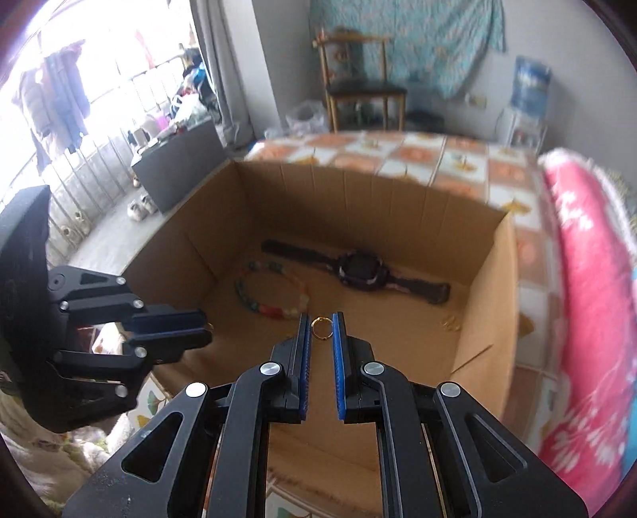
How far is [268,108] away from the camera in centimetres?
137.0

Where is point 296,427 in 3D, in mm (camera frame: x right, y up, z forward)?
(-25, -145, 179)

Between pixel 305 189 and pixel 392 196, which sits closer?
pixel 392 196

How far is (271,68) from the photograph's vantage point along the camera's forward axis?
3.749ft

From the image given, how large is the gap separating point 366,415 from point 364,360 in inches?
0.98

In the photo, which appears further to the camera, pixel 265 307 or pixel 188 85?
pixel 188 85

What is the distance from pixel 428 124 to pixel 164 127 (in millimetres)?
1633

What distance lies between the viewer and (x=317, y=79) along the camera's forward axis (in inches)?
59.26

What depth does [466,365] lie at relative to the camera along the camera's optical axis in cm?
15.6

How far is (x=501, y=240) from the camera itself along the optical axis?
162mm

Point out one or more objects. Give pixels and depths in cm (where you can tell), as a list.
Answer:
- gold ring [321,329]
- cardboard box [484,303]: 16.8 cm

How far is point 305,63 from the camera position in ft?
4.41

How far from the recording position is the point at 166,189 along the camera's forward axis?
3.828 ft

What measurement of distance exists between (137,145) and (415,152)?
1.62m

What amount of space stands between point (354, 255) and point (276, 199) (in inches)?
4.54

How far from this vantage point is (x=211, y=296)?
0.903 ft

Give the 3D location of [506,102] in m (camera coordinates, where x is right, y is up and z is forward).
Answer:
(1.192, 1.058, 1.015)
